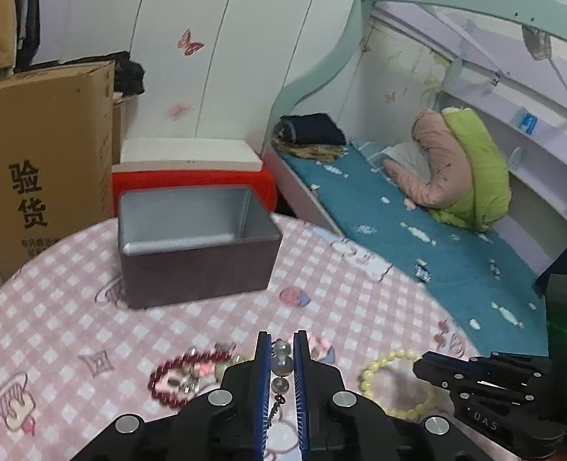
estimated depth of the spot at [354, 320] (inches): 11.8
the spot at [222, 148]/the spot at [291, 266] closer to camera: spot at [291, 266]
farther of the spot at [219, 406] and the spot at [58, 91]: spot at [58, 91]
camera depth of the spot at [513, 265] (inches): 48.3
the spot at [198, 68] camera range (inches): 50.2
